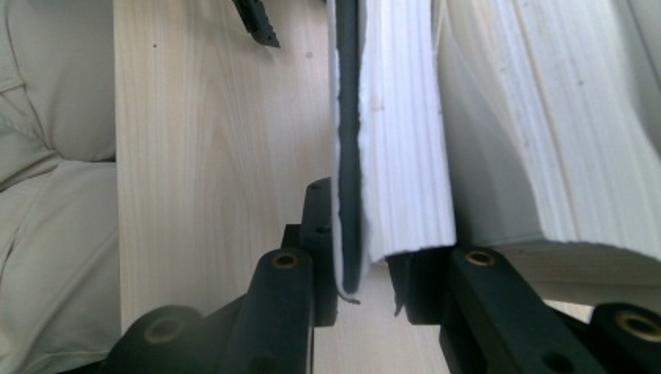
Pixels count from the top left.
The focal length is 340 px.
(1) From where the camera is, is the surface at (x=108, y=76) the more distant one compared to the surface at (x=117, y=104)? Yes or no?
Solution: Yes
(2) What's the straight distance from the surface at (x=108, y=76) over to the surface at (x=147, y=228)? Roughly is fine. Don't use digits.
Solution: One hundred seventy-nine millimetres
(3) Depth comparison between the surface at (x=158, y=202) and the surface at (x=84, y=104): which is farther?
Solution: The surface at (x=84, y=104)
